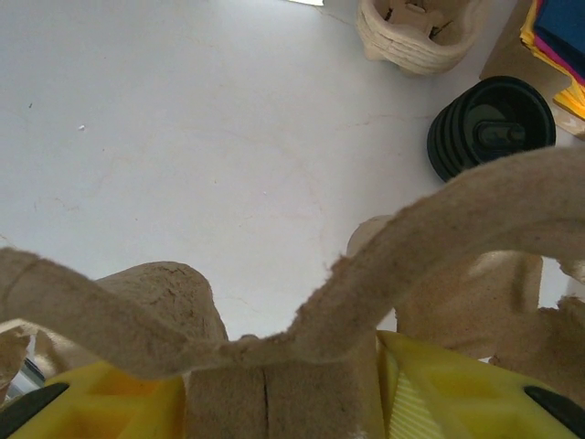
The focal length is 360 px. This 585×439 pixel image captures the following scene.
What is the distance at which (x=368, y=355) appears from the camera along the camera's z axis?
76mm

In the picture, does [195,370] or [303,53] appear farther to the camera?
[303,53]

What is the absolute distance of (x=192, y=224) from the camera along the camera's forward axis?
316 mm

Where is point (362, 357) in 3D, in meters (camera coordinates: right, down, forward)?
(0.014, 0.028, 0.072)

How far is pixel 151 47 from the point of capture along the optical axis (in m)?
0.340

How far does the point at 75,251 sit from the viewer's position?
0.302 m

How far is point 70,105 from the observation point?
1.058 feet

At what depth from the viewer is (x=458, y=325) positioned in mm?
95

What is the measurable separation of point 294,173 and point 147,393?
279 mm

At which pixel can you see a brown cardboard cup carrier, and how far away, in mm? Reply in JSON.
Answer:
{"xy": [439, 230], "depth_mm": 57}

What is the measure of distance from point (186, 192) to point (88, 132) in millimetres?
104

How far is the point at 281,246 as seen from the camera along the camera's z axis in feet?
1.053

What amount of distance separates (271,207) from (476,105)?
196 millimetres

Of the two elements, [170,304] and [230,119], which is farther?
[230,119]

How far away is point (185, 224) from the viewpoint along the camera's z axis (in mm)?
315

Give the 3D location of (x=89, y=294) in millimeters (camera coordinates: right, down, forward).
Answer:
(-34, 13, 59)

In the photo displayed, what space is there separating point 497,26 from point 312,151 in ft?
0.830

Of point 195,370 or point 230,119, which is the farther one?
point 230,119
